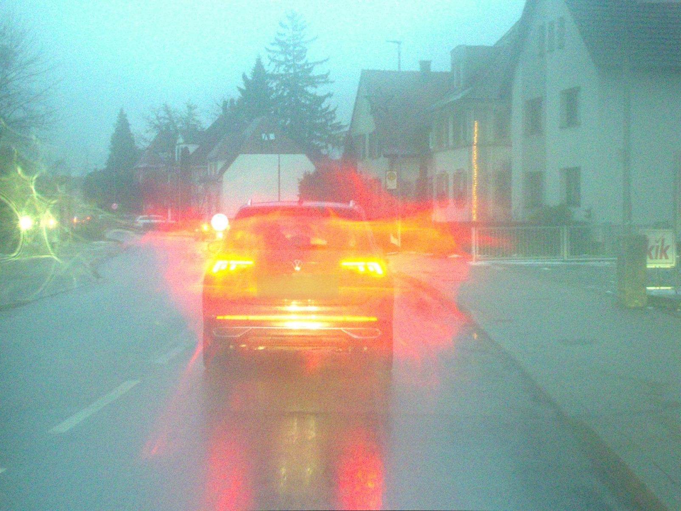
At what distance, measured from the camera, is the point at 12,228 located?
58.8 metres

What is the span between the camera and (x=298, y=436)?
1282cm

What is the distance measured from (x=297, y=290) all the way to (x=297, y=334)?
15.6 inches

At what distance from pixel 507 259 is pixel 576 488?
35.4 meters

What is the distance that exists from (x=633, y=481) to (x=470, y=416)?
3120mm

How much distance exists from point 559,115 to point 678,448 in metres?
46.0

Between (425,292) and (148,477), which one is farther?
(425,292)

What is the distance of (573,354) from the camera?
1548cm

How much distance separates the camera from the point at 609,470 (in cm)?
864

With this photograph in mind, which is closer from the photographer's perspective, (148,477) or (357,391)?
(148,477)

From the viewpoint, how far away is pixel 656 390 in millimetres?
11976

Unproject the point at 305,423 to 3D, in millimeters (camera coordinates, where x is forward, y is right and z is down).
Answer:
(12872, -305, 1476)

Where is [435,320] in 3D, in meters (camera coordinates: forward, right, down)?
(12.73, 0.83, 0.57)

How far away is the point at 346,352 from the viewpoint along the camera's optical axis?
1285cm

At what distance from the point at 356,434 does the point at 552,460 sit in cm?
402

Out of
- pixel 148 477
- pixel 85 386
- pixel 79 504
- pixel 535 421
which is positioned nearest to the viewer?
pixel 79 504

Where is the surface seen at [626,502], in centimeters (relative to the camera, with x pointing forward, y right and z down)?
(786, 154, 132)

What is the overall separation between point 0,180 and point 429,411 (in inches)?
1813

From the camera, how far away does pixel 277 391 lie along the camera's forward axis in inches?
503

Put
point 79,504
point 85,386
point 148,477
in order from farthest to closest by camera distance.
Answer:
point 85,386, point 148,477, point 79,504

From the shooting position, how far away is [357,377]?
1281 centimetres

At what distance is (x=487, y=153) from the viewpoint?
215 ft

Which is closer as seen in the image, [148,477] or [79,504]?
[79,504]
